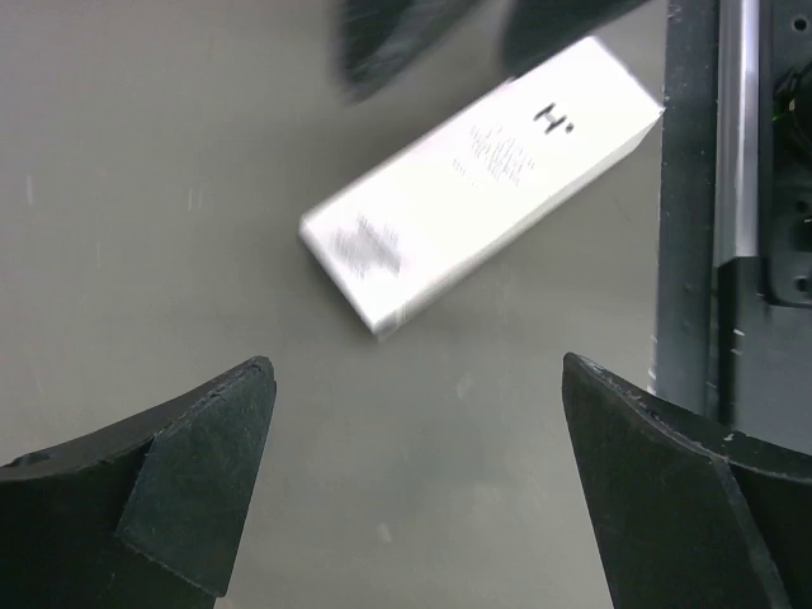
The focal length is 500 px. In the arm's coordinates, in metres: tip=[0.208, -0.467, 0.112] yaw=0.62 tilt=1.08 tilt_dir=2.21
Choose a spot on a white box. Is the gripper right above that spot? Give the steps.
White box: pixel (415, 222)
Spot straight below the gripper: (425, 384)
Gap right in the image ~ -0.002 m
Gap up in the image ~ 0.066 m
Image right, in the arm's axes = (cos(yaw), sin(yaw)) = (cos(0.62), sin(0.62)) = (0.814, 0.581)
Image up, in the arm's axes = (-sin(yaw), cos(yaw)) = (-0.581, 0.814)
Move = gap right * image right + gap up * image up = -0.002 * (0.814, 0.581) + 0.066 * (-0.581, 0.814) = (-0.040, 0.053) m
Goal = tip + move = (0.208, -0.467) + (-0.040, 0.053) = (0.168, -0.414) m
Length of the move = sqrt((-0.040)**2 + 0.053**2) = 0.066 m
Lined up (within 0.02 m)? 0.066 >= 0.02, so no
